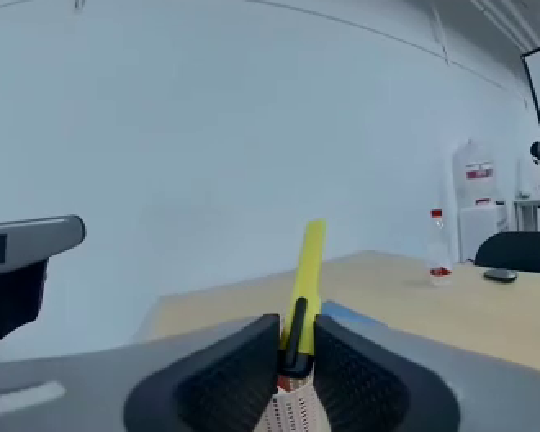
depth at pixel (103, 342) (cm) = 81
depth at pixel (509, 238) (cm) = 78
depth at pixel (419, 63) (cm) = 136
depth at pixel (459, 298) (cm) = 50
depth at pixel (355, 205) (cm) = 117
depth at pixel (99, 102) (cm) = 80
